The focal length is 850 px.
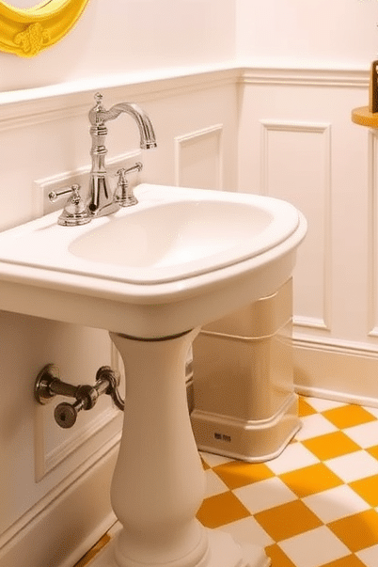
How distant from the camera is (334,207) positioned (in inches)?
99.3

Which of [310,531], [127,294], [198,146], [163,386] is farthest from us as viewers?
[198,146]

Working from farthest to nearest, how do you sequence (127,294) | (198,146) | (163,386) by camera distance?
1. (198,146)
2. (163,386)
3. (127,294)

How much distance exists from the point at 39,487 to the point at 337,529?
663 mm

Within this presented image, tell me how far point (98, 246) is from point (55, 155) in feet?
0.71

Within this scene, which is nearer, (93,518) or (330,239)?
(93,518)

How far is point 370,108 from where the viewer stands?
7.50 feet

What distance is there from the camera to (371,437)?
7.85ft

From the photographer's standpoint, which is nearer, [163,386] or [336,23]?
[163,386]

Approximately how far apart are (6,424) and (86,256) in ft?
1.15

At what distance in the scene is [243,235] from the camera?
5.85ft

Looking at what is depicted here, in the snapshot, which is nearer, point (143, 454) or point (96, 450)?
point (143, 454)

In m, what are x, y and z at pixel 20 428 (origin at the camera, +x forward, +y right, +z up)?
(1.77, -0.32, -0.27)

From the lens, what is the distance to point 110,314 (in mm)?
1395

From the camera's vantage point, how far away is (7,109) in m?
1.57

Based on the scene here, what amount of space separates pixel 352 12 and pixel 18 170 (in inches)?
47.8

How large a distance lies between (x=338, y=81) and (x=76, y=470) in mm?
1279

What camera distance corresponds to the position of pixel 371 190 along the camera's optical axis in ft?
8.02

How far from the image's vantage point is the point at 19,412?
1.76m

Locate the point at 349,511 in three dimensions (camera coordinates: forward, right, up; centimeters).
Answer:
(207, 38, -52)

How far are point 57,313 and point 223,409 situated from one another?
38.1 inches

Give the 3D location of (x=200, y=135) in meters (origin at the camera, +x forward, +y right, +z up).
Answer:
(2.37, 0.03, 0.42)

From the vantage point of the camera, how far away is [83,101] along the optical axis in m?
1.81
